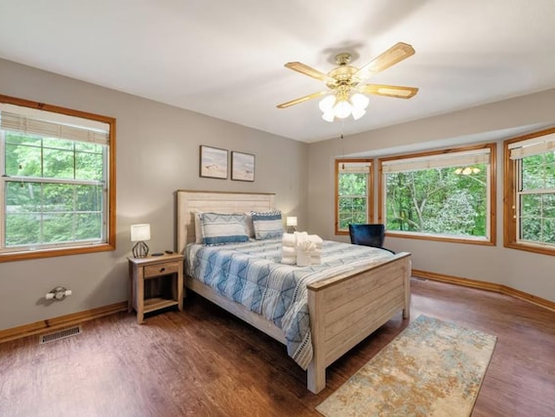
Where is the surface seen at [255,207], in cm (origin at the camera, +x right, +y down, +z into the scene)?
(-37, -2, 421)

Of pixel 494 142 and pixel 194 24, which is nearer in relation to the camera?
pixel 194 24

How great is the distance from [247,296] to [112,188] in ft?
6.55

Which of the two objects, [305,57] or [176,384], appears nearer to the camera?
[176,384]

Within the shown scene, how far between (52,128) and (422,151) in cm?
506

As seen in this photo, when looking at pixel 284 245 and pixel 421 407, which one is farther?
pixel 284 245

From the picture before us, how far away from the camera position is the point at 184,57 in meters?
2.27

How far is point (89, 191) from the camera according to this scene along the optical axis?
284cm

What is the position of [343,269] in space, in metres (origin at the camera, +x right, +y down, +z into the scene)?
(0.55, 0.50, 2.14)

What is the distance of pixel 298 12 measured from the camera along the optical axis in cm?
173

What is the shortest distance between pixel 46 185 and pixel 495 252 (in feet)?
18.6

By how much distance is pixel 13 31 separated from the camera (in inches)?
76.0

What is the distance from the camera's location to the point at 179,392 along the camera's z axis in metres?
1.70

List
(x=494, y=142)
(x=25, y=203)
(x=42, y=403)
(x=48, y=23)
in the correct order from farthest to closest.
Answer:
(x=494, y=142)
(x=25, y=203)
(x=48, y=23)
(x=42, y=403)

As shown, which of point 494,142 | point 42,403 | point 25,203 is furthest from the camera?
point 494,142

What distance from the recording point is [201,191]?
357 centimetres

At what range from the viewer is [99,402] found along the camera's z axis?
1591 millimetres

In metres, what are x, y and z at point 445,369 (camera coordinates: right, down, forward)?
(1.27, 1.22, 1.96)

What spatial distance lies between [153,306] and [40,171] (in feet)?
5.84

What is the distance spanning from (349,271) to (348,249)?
0.94 m

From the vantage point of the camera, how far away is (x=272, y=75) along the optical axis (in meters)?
2.57

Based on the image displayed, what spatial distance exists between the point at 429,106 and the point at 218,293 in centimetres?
352

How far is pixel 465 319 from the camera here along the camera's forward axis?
2798 mm
